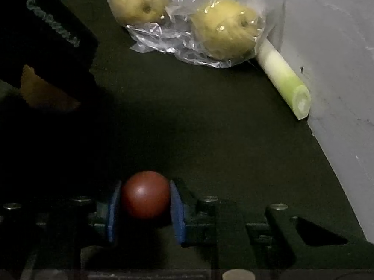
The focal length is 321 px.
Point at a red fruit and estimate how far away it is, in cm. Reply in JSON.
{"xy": [145, 195], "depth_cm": 13.9}
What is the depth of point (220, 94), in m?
0.251
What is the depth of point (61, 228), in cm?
7.9
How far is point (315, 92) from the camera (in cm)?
21.8
